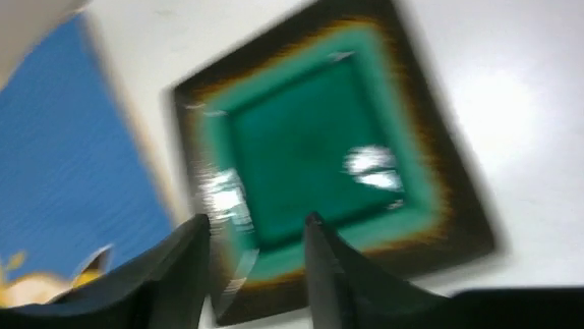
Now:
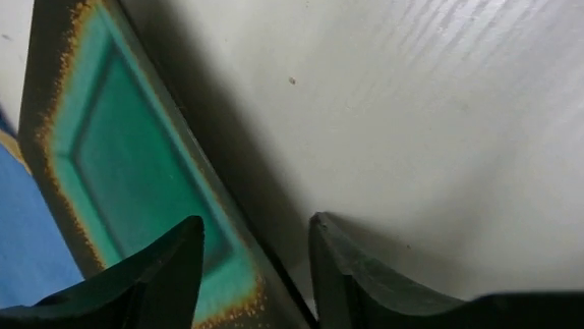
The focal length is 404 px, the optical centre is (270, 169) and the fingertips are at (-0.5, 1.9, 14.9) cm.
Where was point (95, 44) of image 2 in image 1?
[332, 46]
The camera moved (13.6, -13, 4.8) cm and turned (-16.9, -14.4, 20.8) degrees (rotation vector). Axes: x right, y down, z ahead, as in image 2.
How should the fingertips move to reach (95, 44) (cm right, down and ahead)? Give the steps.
In image 1: (332, 46)
Lens distortion: small
With the camera's turn undone = (332, 46) rotated by (16.9, 14.4, -20.8) degrees = (375, -153)
Disparity in x = 375 - 95 = 280 px
Pixels from centre = 375 - 270 = 105 px
Depth = (focal length * move right - pixels from centre * move ahead) / disparity = (404 * 13.6 - 105 * 4.8) / 280 = (5494.4 - 504) / 280 = 4990.4 / 280 = 17.8 cm
Right of the camera = (x - centre x) * depth / focal length = (95 - 270) * 17.8 / 404 = -7.7 cm
Down from the camera = (y - centre y) * depth / focal length = (44 - 169) * 17.8 / 404 = -5.5 cm
Offset = (right, down, depth) - fingertips = (-7.7, -5.5, 17.8) - (-0.5, 1.9, 14.9) = (-7.2, -7.4, 2.9) cm
Is that point where the fingertips would close? no
